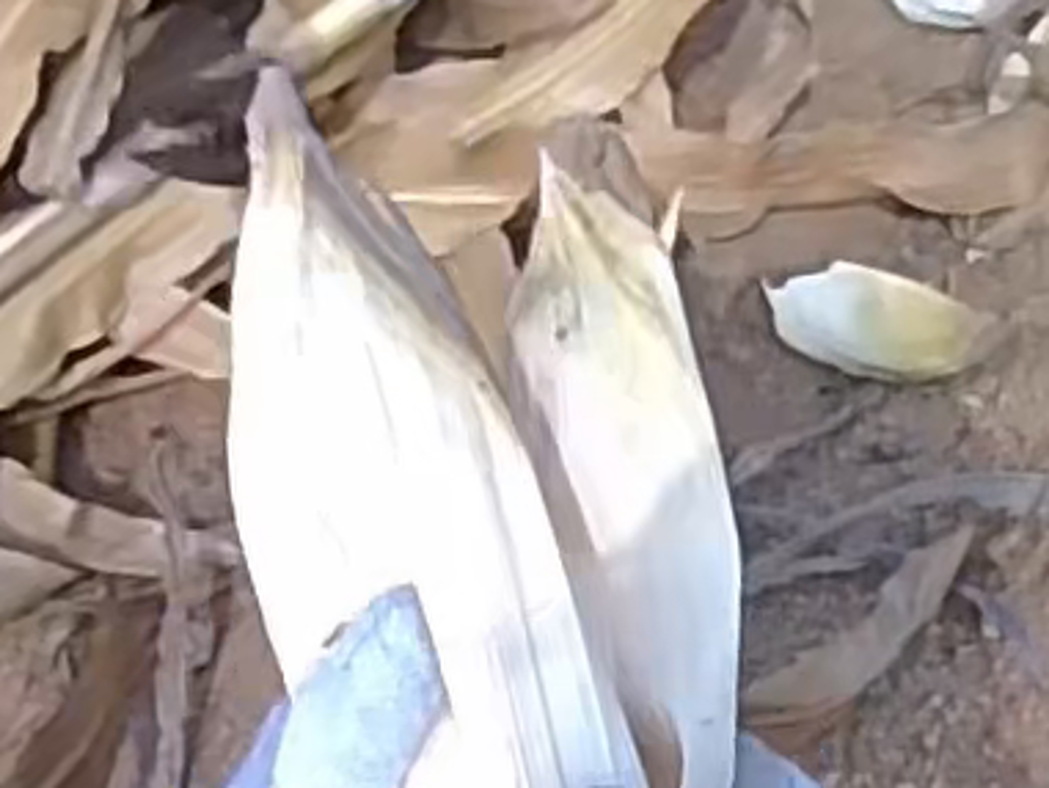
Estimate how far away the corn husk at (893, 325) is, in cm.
112.8
